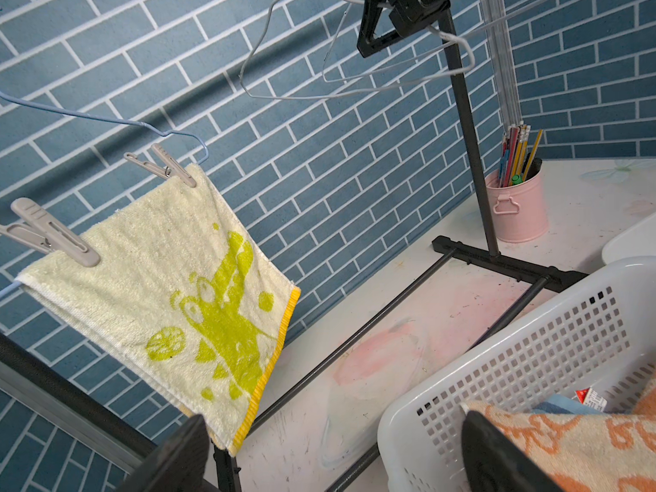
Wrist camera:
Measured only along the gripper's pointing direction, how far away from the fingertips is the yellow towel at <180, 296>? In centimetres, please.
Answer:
18.4 centimetres more.
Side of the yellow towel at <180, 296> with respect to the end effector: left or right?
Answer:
It's left for the yellow towel at <180, 296>.
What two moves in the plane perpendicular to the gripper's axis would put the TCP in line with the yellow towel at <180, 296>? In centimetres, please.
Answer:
Move 15.7 centimetres left and 8.5 centimetres down.
